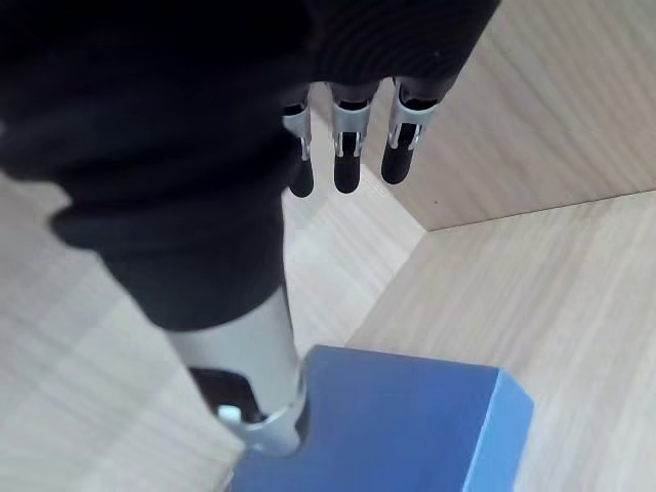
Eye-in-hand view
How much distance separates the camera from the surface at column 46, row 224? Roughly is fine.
28 centimetres
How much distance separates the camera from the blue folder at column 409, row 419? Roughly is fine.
21 centimetres
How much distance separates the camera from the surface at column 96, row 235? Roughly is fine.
4 centimetres
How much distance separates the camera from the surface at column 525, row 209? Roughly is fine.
31 centimetres
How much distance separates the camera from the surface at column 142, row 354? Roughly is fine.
31 centimetres
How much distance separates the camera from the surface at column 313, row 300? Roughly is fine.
38 centimetres
